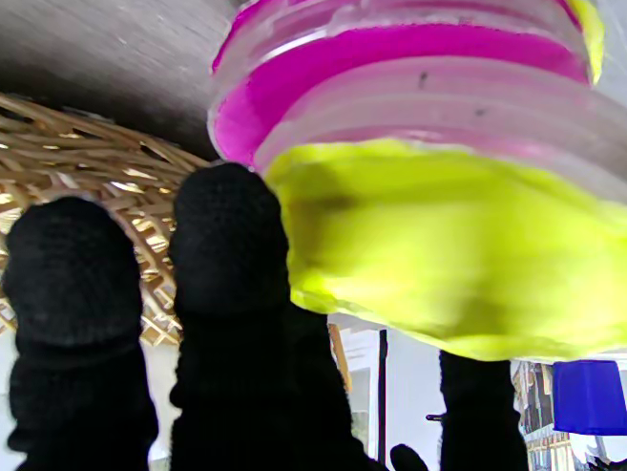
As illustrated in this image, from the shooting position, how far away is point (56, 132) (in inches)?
7.28

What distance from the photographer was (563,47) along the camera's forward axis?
0.311 ft

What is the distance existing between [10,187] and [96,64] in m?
0.05

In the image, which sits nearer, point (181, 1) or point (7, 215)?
point (181, 1)

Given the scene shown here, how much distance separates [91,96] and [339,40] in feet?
0.42

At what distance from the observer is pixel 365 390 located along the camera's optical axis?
1.44m

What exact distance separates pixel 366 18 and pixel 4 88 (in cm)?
15.0

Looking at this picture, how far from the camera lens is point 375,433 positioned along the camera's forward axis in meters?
1.45

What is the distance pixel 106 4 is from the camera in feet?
0.45

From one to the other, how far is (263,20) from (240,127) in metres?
0.02

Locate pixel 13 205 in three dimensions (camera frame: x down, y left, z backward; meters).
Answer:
(-0.009, 0.093, -0.158)

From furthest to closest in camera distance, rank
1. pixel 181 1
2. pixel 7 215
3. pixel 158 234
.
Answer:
pixel 158 234
pixel 7 215
pixel 181 1

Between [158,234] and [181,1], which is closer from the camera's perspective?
[181,1]

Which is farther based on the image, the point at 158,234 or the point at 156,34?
the point at 158,234

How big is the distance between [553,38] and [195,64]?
0.11m

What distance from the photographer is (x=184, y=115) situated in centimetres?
19.7

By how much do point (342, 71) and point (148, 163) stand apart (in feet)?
0.43

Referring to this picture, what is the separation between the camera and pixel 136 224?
0.19 meters

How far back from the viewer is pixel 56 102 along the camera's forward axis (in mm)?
188

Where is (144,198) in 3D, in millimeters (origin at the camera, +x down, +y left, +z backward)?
(-14, 62, -190)

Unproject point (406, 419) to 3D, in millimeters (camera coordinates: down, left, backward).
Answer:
(622, -311, -1776)

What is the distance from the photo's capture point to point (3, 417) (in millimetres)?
519

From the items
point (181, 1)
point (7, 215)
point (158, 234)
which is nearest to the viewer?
point (181, 1)
